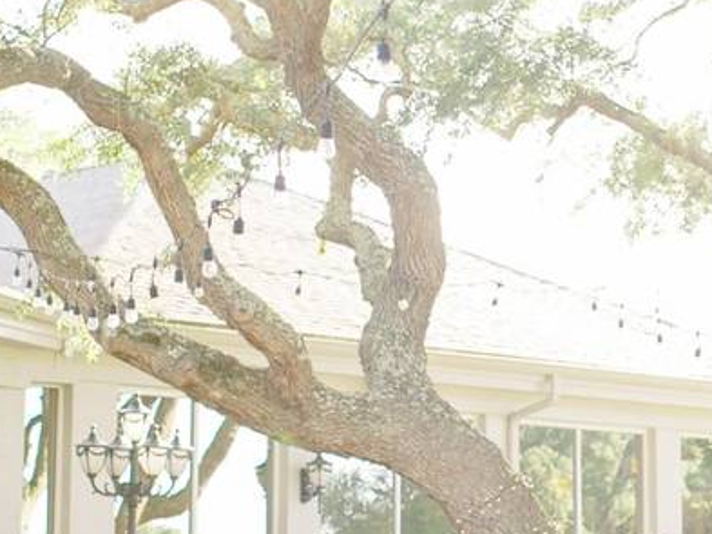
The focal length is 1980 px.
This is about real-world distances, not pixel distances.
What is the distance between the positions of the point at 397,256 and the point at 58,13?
3.15 metres

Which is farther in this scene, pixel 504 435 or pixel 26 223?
pixel 504 435

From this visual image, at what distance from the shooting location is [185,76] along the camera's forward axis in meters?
16.4

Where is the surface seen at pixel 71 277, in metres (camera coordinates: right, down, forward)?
(-2.04, 0.08, 14.40)

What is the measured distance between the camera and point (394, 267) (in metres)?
14.8

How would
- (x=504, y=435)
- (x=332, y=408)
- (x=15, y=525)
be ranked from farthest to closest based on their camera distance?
1. (x=504, y=435)
2. (x=15, y=525)
3. (x=332, y=408)

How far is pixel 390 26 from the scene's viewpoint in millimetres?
19763

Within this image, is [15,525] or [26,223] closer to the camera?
[26,223]

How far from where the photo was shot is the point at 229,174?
17655 millimetres

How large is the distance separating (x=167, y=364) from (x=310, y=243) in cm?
1386

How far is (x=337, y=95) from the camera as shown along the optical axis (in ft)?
49.3

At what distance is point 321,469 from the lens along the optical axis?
76.7ft

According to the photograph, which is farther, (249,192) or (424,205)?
(249,192)

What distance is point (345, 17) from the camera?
20.0 metres

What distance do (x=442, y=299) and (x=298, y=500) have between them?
4.92 m

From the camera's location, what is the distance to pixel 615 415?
2715 cm

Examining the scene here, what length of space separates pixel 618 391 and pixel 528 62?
7.79 meters

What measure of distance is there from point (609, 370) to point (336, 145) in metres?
11.4

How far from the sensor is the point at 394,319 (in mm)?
14435

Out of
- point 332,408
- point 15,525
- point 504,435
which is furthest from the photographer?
point 504,435

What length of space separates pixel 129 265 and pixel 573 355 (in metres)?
6.34

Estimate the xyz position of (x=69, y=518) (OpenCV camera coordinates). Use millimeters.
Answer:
(-3035, 2679, 21325)

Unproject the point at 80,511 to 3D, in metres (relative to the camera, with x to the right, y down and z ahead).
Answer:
(-2.92, 2.61, 21.35)
